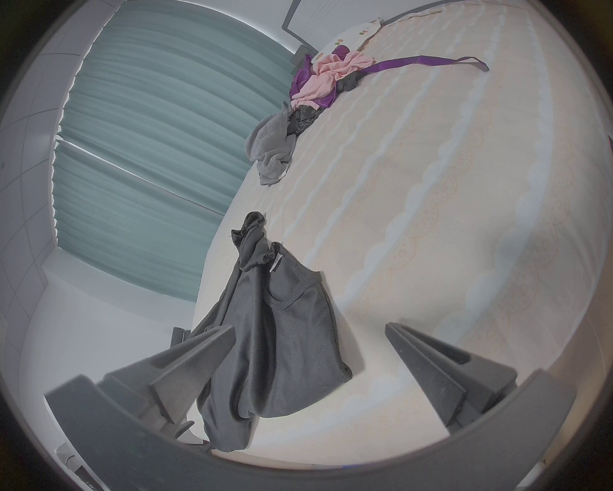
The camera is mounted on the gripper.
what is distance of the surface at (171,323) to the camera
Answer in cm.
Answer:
179.6 cm or so.
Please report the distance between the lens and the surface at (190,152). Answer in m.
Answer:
The camera is 1.198 m from the surface at (190,152).
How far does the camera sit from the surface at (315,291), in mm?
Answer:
Depth: 158 mm.
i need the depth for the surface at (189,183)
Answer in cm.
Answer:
Close to 135.8 cm.
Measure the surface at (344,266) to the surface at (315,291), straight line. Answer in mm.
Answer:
Around 38 mm, point to point.
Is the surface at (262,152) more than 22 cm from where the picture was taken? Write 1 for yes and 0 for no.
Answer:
1
